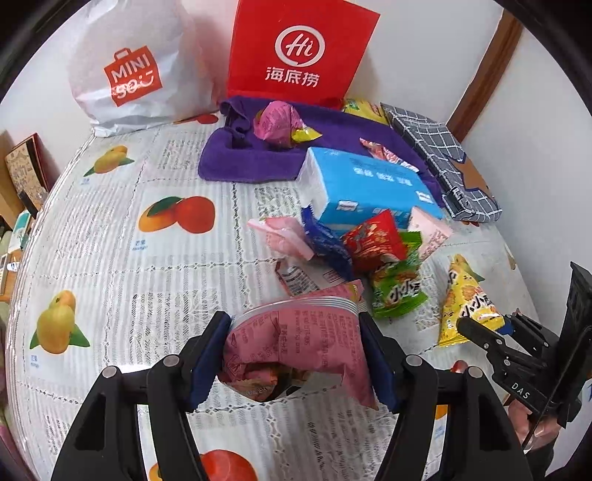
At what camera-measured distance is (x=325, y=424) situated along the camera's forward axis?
0.136m

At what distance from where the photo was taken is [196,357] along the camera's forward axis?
0.245ft

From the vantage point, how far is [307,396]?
14.6 cm

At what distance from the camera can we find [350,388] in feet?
0.262

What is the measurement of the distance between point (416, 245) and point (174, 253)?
8.34 inches

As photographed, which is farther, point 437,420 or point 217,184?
point 217,184

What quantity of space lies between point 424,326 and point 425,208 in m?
0.126

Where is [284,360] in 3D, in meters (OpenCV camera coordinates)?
(-0.003, 0.042, 0.086)

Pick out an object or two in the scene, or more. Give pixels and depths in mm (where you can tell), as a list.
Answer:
- fruit-print tablecloth (111,259): 165 mm
- blue bag (326,241): 166 mm
- purple cloth (244,163): 232 mm
- pink wrapped bar (385,152): 338 mm
- white Miniso bag (133,70)
- blue tissue pack (366,189): 200 mm

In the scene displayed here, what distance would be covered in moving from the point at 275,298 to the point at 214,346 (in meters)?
0.102

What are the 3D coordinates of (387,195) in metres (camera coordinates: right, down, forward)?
(0.095, -0.062, 0.205)

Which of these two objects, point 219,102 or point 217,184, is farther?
point 219,102

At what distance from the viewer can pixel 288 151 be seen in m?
0.304

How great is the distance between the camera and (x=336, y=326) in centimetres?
9.3

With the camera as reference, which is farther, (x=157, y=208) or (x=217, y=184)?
(x=217, y=184)

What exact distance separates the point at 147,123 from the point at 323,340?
0.425 metres

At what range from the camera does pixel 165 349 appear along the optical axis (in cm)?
13.9

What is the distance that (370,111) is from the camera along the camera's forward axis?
41.9 cm
